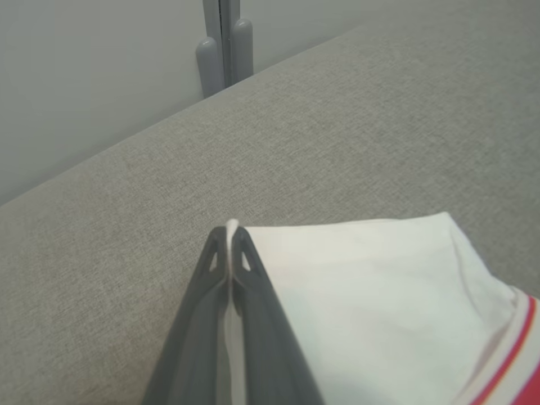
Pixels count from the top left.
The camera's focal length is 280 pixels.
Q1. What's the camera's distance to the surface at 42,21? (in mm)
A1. 266

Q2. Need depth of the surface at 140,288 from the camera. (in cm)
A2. 13.7

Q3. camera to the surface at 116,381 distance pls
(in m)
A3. 0.116

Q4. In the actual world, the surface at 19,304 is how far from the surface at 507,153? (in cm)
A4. 30.0

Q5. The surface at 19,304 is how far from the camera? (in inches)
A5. 5.2

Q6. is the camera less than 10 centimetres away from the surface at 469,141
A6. No.

